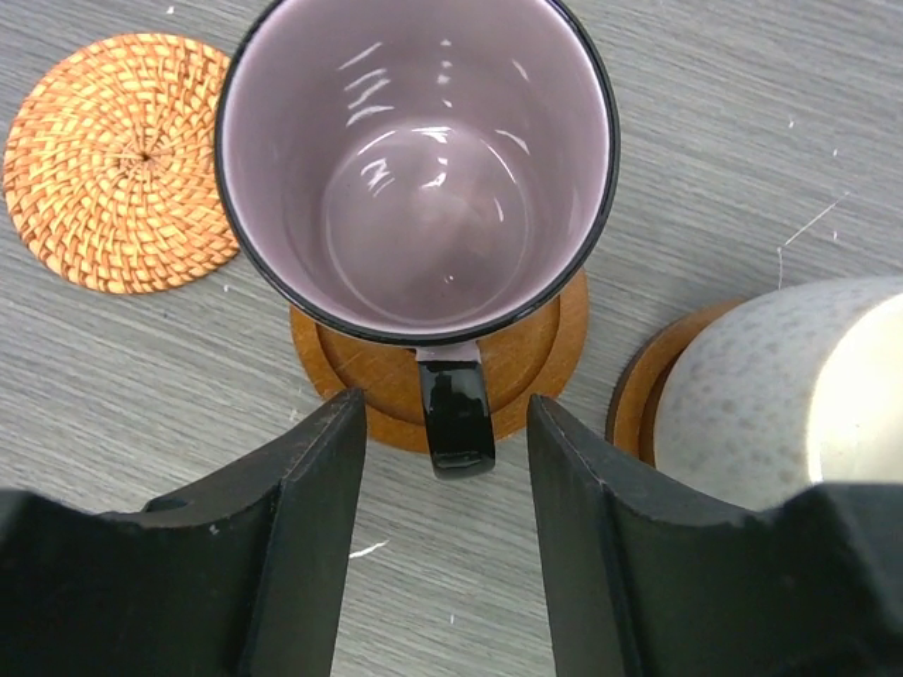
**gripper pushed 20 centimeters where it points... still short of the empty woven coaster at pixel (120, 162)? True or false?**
false

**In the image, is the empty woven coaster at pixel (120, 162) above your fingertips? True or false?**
True.

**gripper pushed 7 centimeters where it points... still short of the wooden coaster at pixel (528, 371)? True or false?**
false

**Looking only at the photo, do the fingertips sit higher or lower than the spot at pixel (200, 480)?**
In the photo, the fingertips appear higher than the spot at pixel (200, 480).

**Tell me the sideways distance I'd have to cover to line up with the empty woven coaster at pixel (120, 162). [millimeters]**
Laterally, the empty woven coaster at pixel (120, 162) lies away from the gripper tips by 128 millimeters left.

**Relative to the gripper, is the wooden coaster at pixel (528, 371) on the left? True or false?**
false

